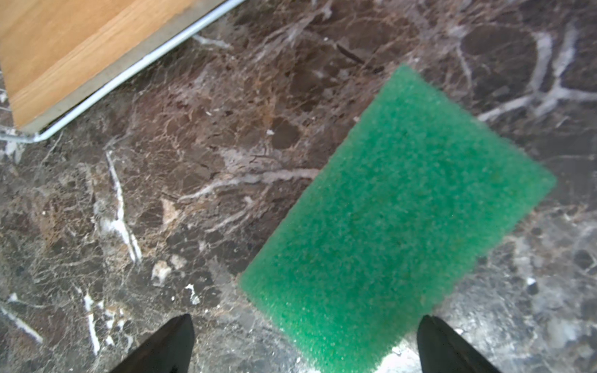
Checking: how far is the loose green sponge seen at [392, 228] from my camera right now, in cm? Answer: The loose green sponge seen at [392, 228] sits about 10.0 centimeters away.
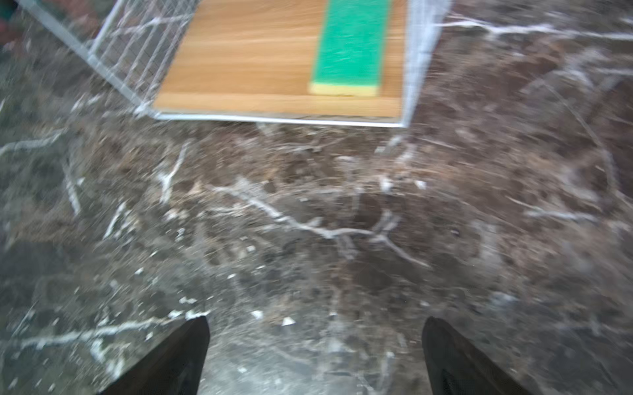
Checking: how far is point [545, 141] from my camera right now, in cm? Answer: Point [545, 141] sits about 20.0 centimeters away.
